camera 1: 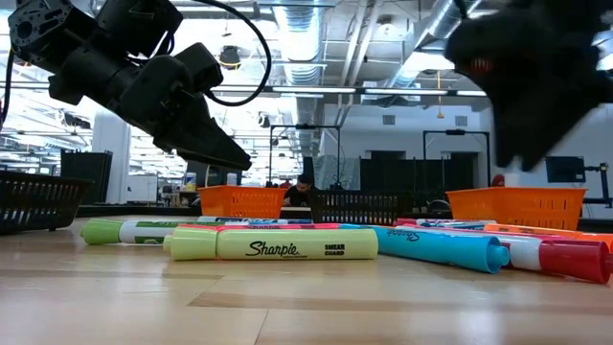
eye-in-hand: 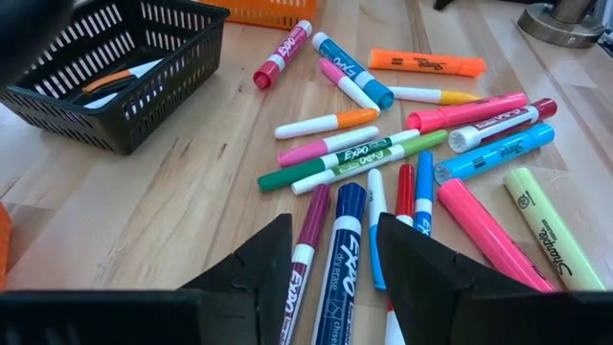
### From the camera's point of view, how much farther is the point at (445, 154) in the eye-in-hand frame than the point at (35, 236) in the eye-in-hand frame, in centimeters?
6.7 centimetres.

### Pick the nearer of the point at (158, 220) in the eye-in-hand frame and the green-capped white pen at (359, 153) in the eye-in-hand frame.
The point at (158, 220) in the eye-in-hand frame.

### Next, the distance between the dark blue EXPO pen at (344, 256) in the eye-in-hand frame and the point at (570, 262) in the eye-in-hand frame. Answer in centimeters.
13.3 centimetres.

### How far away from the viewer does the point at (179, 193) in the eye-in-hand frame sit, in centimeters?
20.3 centimetres.

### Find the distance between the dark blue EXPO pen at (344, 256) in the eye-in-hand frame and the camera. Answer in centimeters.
16.5 centimetres.

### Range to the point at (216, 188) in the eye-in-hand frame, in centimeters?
20.8 centimetres.

